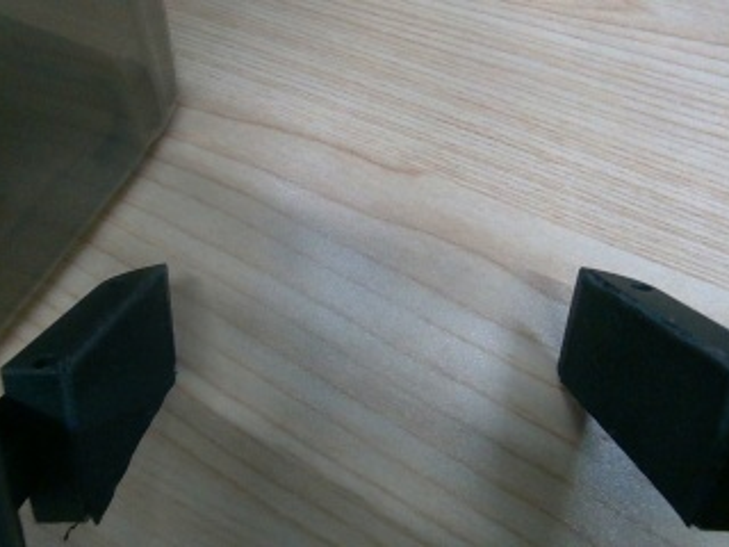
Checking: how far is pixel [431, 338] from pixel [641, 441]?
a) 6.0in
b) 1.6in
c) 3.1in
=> b
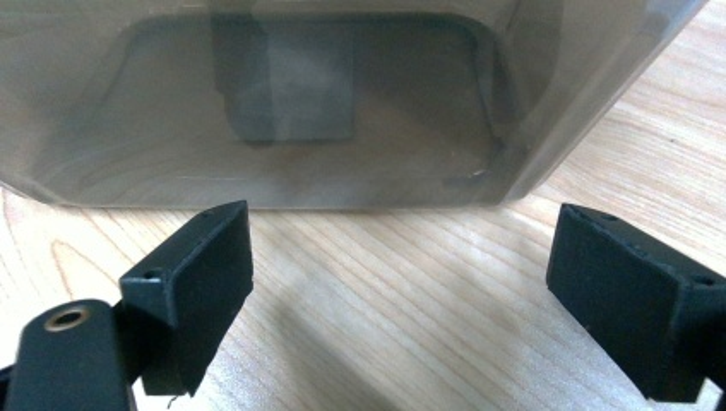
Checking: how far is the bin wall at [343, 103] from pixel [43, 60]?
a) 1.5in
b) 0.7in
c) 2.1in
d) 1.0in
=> c
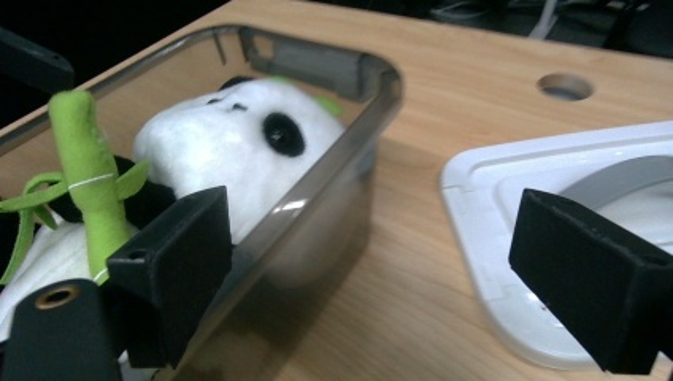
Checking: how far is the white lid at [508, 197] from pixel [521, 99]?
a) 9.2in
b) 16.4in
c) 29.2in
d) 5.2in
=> d
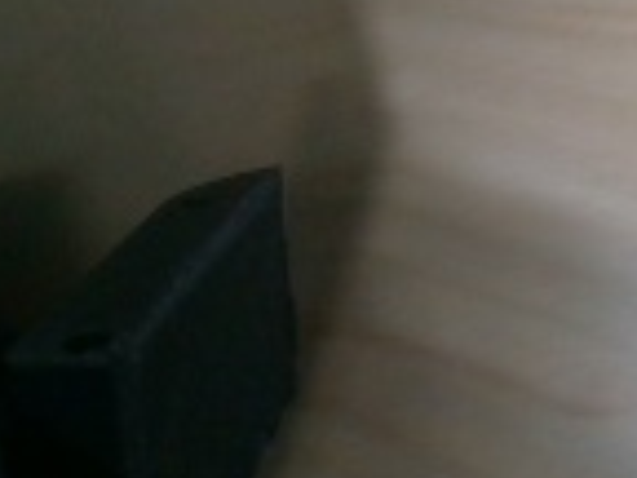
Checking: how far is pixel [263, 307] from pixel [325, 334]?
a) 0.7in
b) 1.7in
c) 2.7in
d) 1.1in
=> c
